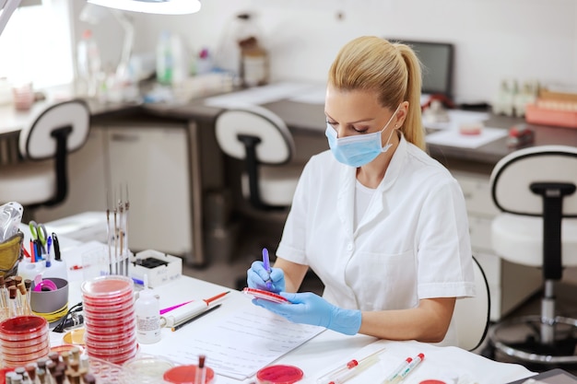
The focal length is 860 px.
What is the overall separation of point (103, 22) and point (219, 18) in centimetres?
60

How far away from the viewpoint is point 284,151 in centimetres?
337

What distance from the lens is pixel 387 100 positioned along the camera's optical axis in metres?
1.85

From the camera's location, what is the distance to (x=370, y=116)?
72.5 inches

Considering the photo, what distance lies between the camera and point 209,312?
1.87 meters

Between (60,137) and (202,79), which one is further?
(202,79)

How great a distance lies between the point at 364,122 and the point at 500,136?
154cm

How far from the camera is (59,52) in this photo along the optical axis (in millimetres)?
4301

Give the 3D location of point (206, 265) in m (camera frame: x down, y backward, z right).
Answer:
(0.35, -4.07, -0.39)

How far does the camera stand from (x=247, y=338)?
173 cm

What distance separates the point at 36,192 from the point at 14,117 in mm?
384

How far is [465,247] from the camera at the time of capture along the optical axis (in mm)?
1815

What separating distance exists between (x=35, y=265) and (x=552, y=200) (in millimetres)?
1655

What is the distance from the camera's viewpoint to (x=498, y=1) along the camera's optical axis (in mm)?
3592

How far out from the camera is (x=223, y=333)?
1.76 meters

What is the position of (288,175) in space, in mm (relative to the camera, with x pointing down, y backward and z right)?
(-69, -3572, -2)

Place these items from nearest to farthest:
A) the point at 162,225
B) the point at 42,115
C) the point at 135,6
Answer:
the point at 135,6
the point at 42,115
the point at 162,225

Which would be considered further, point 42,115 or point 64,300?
point 42,115

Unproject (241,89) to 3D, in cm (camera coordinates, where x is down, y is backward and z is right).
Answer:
(-50, -421, -23)

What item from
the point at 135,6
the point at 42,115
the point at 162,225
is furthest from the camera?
the point at 162,225

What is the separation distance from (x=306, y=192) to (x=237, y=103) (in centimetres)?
186

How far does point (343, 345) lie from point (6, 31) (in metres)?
2.91

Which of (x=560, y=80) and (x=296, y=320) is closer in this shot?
(x=296, y=320)
